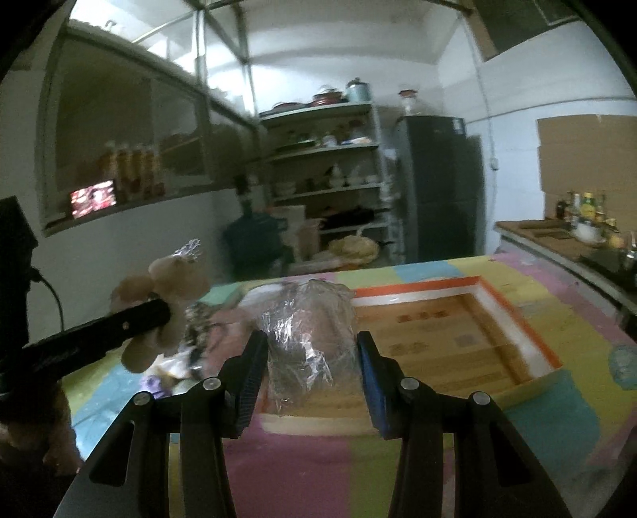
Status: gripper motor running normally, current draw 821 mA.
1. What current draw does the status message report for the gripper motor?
821 mA
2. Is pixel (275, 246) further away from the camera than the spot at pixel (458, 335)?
Yes
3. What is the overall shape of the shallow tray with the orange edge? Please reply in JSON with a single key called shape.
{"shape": "rectangular"}
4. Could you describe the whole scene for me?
A gripper reaches over a table with a colourful covering, where a clear plastic-wrapped item sits beside a shallow tray with an orange edge and a teddy bear. Behind it is a white-walled room with open shelves of kitchenware, a tall dark fridge and a counter with bottles on the right. A window with a metal frame runs along the left wall.
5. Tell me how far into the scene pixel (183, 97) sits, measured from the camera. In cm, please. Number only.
87.7
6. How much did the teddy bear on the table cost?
Can't tell from a photo.
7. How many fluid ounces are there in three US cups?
Three US cups hold 24 US fluid ounces.
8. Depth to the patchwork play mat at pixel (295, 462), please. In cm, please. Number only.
15.8
